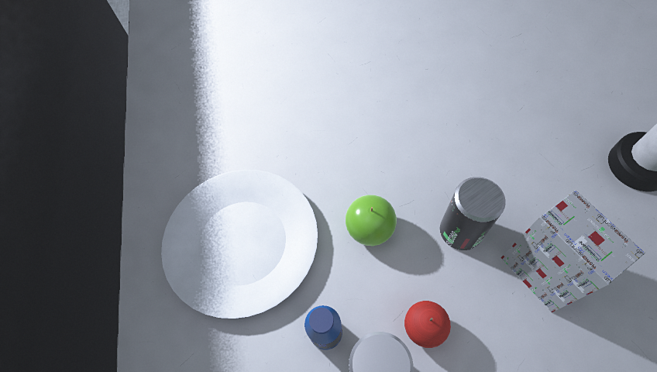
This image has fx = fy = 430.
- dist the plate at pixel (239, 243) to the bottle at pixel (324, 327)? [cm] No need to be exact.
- 22 centimeters
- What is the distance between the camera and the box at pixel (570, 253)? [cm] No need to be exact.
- 50 centimeters
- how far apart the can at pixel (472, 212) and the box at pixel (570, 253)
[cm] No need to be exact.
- 12 centimeters
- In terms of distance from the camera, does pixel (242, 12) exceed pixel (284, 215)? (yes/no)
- Yes
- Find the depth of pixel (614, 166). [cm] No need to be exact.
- 70 centimeters
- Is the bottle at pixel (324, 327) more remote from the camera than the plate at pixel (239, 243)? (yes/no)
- No
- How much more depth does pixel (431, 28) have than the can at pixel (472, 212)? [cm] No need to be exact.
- 32 centimeters
